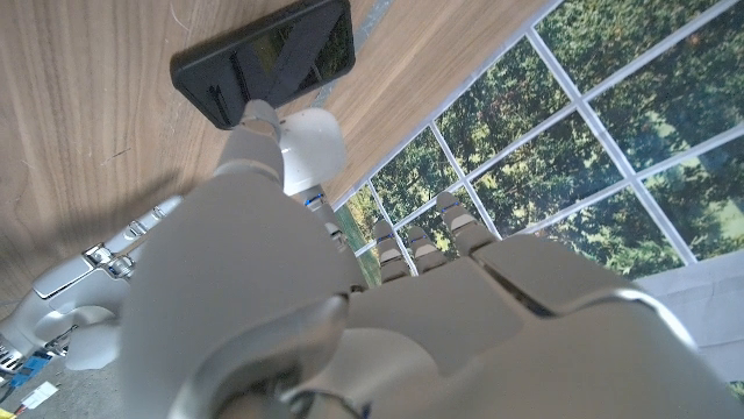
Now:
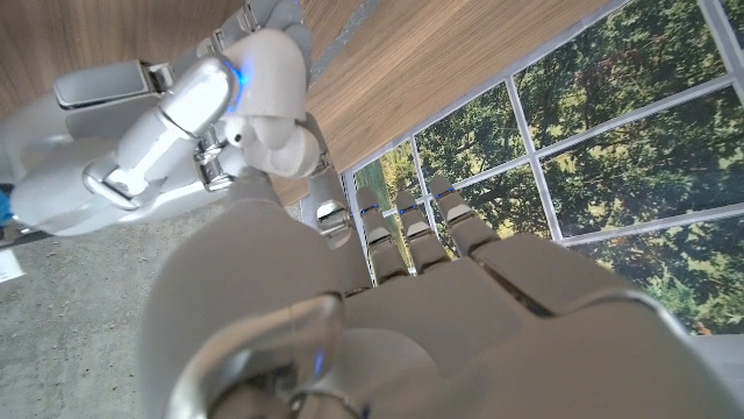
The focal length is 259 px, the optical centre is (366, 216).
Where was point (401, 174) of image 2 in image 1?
[367, 213]
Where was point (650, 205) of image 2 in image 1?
[552, 202]
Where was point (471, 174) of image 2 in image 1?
[423, 202]
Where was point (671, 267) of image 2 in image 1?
[578, 243]
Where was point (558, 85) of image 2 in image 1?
[468, 124]
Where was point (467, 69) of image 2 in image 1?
[397, 126]
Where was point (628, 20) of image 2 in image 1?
[501, 72]
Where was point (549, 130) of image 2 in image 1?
[470, 159]
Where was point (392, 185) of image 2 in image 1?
[362, 224]
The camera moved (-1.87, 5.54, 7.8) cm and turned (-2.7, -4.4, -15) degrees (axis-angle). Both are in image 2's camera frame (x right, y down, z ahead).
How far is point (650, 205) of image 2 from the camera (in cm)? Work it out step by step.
Same point in image 1: (552, 202)
Lens distortion: small
Corrected for the turn = (552, 202) rotated by (2.7, 4.4, 15) degrees = (582, 243)
Parallax in x = 582 − 650 = -68 px
Pixels from centre = 582 − 366 = 216 px
Depth = (focal length × move right − pixels from centre × move ahead) ÷ parallax = (259 × (-1.87) − 216 × 7.8) ÷ (-68) = (-484.33 − 1684.8) ÷ (-68) = -2169.13 ÷ (-68) = 31.9 cm
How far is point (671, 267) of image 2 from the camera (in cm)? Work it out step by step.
Same point in image 1: (578, 243)
Lens distortion: small
Corrected for the turn = (578, 243) rotated by (2.7, 4.4, 15) degrees = (597, 292)
Parallax in x = 597 − 671 = -74 px
Pixels from centre = 597 − 366 = 231 px
Depth = (focal length × move right − pixels from centre × move ahead) ÷ parallax = (259 × (-1.87) − 231 × 7.8) ÷ (-74) = (-484.33 − 1801.8) ÷ (-74) = -2286.13 ÷ (-74) = 30.9 cm
